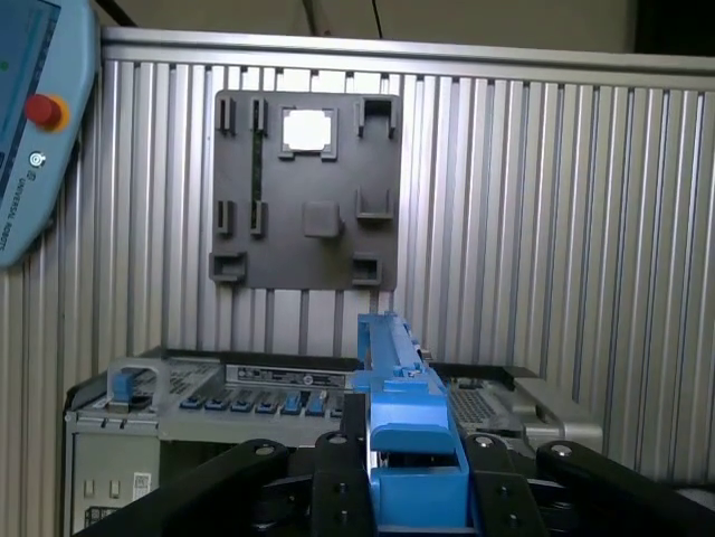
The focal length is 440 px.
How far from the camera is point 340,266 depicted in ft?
1.615

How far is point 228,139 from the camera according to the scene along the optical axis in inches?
19.01

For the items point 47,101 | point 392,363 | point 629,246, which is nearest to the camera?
point 392,363

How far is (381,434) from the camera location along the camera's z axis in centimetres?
10.8

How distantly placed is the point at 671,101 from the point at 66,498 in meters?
0.710

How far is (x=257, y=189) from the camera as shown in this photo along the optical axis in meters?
0.482

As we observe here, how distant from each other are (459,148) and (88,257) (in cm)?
43.4

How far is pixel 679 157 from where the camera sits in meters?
0.502

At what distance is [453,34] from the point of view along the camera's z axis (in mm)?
1296

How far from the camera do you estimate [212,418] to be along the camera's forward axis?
13.26 inches

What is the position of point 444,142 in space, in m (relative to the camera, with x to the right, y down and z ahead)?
(0.098, -0.149, 0.498)

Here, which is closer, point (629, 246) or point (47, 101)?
point (47, 101)

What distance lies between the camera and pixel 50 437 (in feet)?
1.657

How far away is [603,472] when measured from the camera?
0.335 ft

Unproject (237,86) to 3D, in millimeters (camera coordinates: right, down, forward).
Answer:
(-134, -210, 492)

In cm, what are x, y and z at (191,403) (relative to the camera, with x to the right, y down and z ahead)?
(-13.3, 10.3, 35.5)

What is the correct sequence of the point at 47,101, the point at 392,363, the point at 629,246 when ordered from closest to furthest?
the point at 392,363 < the point at 47,101 < the point at 629,246

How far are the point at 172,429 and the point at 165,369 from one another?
5.6 cm

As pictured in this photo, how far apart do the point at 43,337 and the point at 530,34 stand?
4.660ft

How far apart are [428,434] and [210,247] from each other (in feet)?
1.416

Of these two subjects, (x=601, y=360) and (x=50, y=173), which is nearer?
(x=50, y=173)

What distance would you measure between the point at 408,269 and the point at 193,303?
0.244 meters

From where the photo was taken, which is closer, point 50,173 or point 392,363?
point 392,363
